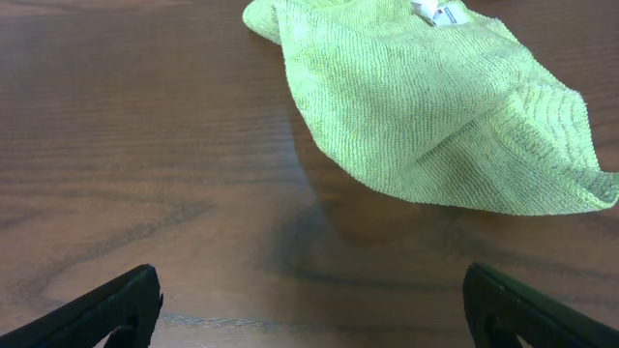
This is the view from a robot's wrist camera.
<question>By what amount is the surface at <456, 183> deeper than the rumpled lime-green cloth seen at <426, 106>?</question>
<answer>23 millimetres</answer>
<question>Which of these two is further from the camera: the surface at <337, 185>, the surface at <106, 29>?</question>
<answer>the surface at <106, 29></answer>
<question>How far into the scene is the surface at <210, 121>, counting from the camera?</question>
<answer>213 millimetres</answer>
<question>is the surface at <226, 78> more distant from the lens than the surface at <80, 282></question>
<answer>yes</answer>
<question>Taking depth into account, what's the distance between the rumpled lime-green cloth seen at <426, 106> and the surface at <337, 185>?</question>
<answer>69 millimetres</answer>
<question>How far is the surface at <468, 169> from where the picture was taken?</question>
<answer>169 millimetres</answer>
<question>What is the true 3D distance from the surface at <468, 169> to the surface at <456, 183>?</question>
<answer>10 millimetres</answer>
